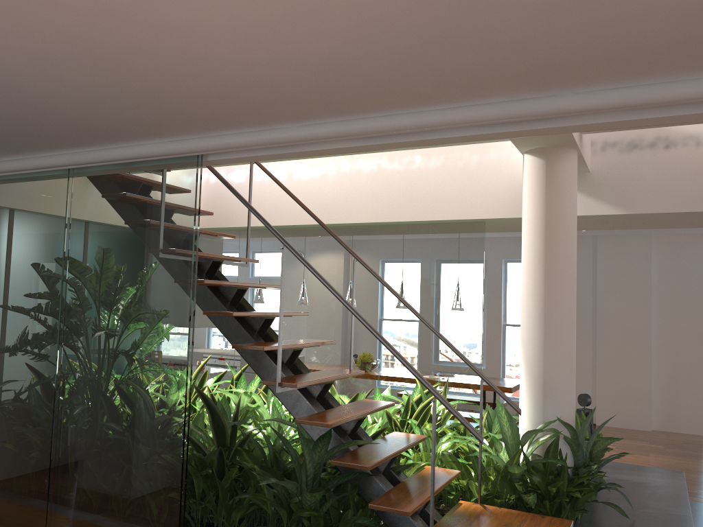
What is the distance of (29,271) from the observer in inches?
137

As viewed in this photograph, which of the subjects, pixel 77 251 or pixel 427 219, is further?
pixel 427 219

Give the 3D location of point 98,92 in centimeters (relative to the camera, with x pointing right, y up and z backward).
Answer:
(-96, 65, -231)

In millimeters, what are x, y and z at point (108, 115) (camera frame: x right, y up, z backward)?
(-1036, 631, -2598)

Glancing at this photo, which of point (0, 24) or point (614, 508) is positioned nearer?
point (0, 24)

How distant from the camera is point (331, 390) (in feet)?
16.1

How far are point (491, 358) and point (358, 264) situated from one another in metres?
4.73

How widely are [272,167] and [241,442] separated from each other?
113 inches

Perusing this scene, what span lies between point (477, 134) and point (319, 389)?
1.59 metres

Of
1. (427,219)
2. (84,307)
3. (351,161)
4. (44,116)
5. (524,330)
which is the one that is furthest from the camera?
(351,161)

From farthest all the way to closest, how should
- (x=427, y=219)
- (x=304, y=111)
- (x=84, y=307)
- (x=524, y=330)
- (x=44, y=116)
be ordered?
1. (x=427, y=219)
2. (x=524, y=330)
3. (x=84, y=307)
4. (x=44, y=116)
5. (x=304, y=111)

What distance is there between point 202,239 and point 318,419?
11.8 feet

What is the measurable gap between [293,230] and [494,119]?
11.7 ft

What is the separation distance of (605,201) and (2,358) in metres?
4.03

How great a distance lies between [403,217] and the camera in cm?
499

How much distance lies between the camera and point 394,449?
3065mm

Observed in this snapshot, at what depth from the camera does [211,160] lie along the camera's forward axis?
3049mm

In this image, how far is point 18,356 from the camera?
11.4 feet

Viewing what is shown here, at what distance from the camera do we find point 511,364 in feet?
30.3

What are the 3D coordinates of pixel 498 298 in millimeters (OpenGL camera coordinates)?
(2246, -531, -9328)

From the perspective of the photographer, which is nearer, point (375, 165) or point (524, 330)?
point (524, 330)

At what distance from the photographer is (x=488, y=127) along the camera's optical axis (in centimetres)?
241

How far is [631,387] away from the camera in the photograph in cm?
830
